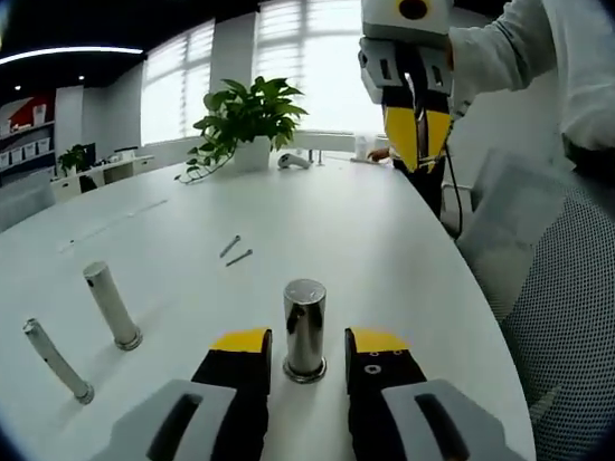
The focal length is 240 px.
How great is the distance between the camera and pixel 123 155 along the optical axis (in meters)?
2.65

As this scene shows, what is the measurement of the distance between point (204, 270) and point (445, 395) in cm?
23.4

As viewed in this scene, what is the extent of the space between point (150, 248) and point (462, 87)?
0.46 meters

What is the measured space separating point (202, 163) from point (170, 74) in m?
3.51

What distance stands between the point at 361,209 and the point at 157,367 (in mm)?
399

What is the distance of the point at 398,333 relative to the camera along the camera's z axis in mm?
156

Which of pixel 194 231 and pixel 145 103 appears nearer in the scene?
pixel 194 231

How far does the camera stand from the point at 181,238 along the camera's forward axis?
299 mm

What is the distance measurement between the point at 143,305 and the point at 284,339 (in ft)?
0.43

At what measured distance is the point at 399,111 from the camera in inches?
5.70

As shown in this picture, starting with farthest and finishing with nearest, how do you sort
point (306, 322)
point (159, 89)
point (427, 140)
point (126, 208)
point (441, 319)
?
1. point (159, 89)
2. point (126, 208)
3. point (441, 319)
4. point (427, 140)
5. point (306, 322)

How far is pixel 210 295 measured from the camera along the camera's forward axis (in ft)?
0.63

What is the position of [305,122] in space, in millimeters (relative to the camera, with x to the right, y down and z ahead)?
(-15, -1163, 2350)

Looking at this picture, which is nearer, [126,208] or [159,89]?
[126,208]

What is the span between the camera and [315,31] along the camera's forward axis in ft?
6.24

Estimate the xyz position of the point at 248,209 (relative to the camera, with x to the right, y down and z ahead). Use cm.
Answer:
(-10.6, -3.8, 41.9)

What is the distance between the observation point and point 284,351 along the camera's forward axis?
0.471 ft

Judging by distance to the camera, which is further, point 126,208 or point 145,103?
point 145,103

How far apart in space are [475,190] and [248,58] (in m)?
2.71

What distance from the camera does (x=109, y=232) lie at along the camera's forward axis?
30.5 cm

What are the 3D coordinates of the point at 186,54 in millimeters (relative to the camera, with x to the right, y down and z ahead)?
(-1802, -2629, 2435)

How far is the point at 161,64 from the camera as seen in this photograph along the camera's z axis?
2604mm

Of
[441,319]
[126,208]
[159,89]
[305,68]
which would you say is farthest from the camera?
[159,89]
